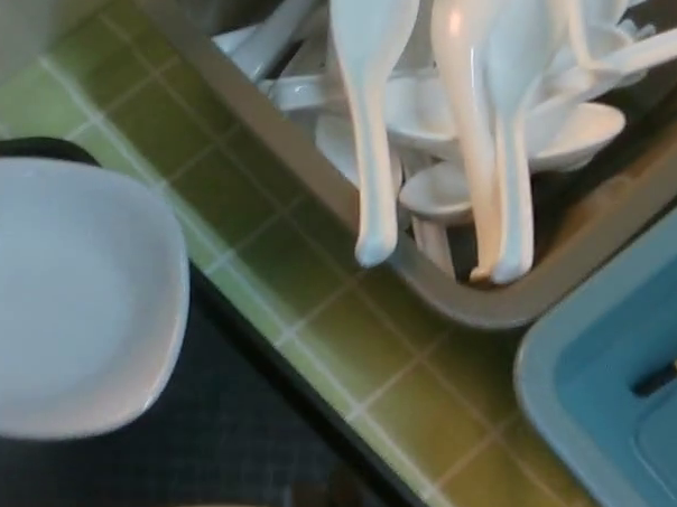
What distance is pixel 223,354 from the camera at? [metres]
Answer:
0.455 metres.
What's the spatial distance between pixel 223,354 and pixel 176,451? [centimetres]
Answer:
4.8 centimetres.
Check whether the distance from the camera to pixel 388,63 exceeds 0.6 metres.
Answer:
No.
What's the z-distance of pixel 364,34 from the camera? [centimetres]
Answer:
44.4 centimetres.
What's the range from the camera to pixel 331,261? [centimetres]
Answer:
48.1 centimetres.
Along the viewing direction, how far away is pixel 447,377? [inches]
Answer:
18.7 inches.
